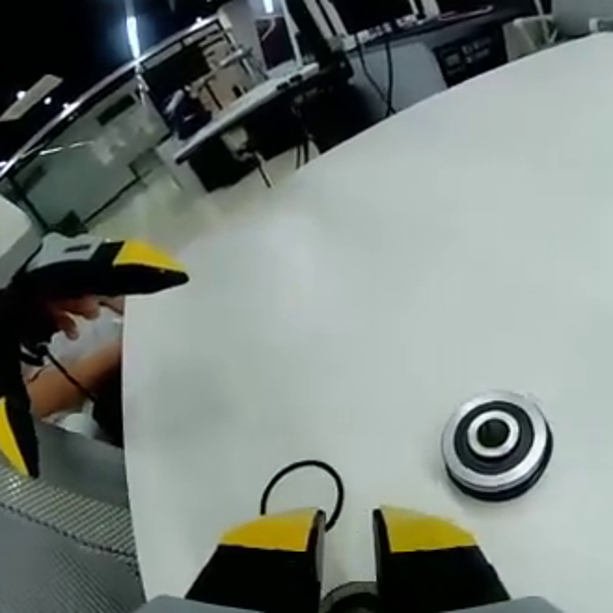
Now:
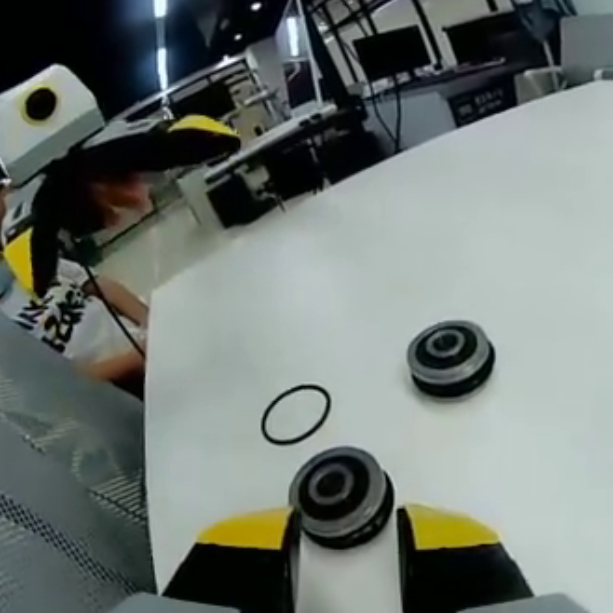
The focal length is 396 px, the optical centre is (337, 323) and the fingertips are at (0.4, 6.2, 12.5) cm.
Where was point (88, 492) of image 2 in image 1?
[73, 542]
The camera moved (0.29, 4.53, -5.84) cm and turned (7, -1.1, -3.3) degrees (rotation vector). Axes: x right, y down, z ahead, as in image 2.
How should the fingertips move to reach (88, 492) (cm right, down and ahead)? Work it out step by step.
Same point in image 1: (73, 542)
Lens distortion: too large to triangulate
Depth by eye ≈ 20.3 cm
Right of the camera ≈ -16.2 cm
Down from the camera ≈ 11.0 cm
Offset = (right, down, depth) − fingertips = (-16.2, 11.0, 20.3) − (0.4, 6.2, 12.5) = (-16.6, 4.8, 7.8) cm
Between the fingers? no
